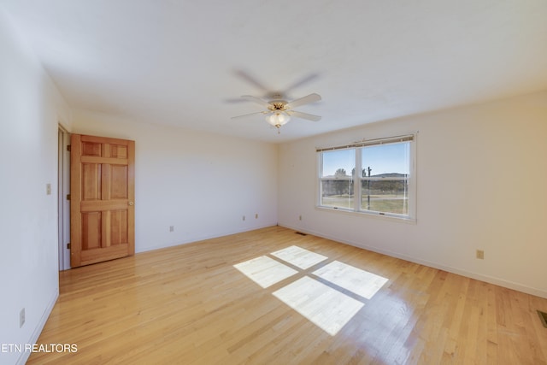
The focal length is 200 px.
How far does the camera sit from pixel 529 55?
174 centimetres

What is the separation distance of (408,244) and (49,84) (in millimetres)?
5226

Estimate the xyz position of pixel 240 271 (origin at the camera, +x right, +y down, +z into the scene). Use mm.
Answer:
(-488, 1319, 3037)

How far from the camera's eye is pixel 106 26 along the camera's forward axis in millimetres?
1443

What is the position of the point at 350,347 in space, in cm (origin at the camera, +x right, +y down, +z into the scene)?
(64, 137, 170)

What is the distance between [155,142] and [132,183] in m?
0.88

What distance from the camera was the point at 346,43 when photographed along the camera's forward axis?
1605 millimetres

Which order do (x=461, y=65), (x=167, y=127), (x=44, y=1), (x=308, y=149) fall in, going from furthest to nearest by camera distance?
(x=308, y=149)
(x=167, y=127)
(x=461, y=65)
(x=44, y=1)

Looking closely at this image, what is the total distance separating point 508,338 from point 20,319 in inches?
155

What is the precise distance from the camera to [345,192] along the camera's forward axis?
4.44 meters

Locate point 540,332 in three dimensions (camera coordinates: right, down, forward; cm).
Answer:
(242, 136, 186)

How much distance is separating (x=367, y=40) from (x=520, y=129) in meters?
2.55

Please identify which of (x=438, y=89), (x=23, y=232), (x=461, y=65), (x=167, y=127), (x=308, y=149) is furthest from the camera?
(x=308, y=149)

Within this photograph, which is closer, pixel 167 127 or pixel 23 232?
pixel 23 232

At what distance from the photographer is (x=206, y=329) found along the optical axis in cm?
189

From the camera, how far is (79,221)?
3105mm

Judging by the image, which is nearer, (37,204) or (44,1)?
(44,1)

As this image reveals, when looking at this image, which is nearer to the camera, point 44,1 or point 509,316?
point 44,1

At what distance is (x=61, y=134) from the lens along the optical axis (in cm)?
300

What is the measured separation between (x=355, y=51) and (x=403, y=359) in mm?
2489

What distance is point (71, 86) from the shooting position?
237cm

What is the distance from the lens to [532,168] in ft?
8.10

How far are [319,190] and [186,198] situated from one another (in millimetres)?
2992
